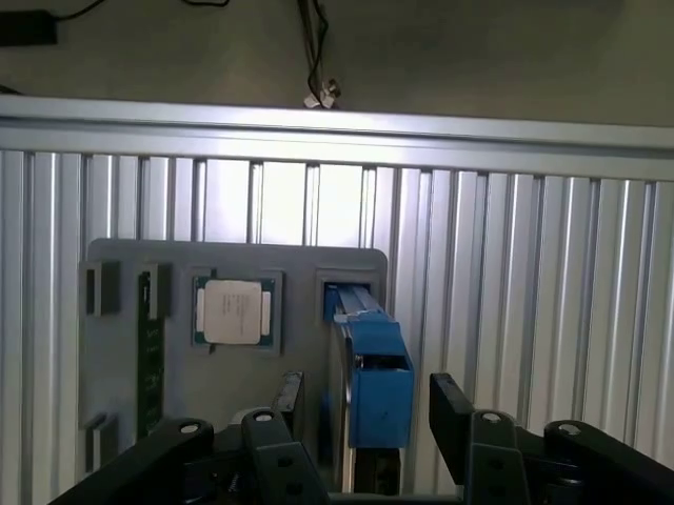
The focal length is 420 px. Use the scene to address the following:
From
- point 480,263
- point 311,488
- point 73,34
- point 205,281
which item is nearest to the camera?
point 311,488

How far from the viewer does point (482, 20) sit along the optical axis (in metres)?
1.096

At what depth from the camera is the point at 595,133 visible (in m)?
0.287

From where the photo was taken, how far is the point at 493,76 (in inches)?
43.32

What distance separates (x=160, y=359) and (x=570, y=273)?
0.960 ft

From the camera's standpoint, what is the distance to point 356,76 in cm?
109.4

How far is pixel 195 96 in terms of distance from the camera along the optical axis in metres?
1.095

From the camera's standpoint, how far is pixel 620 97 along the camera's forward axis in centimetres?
111.3

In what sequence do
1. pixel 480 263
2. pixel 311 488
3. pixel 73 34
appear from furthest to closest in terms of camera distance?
pixel 73 34
pixel 480 263
pixel 311 488

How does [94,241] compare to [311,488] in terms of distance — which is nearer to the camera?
[311,488]

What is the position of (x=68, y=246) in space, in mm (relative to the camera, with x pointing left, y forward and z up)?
(188, 288, 7)

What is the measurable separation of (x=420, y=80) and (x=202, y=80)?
1.899 feet

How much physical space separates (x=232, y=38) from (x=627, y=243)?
1094 mm

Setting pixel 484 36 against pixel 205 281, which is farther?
pixel 484 36

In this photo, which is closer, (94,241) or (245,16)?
(94,241)

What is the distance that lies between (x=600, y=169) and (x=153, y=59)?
44.99 inches

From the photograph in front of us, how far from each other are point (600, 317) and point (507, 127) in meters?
0.151

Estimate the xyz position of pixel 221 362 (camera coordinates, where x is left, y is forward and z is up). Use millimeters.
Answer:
(79, 286, -73)

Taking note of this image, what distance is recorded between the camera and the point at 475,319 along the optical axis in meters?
0.293

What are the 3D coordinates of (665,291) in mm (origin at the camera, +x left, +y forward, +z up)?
(-236, 295, -25)

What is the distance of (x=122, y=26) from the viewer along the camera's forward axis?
1.084 meters

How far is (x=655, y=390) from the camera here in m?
0.296

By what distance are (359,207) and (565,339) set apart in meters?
0.175
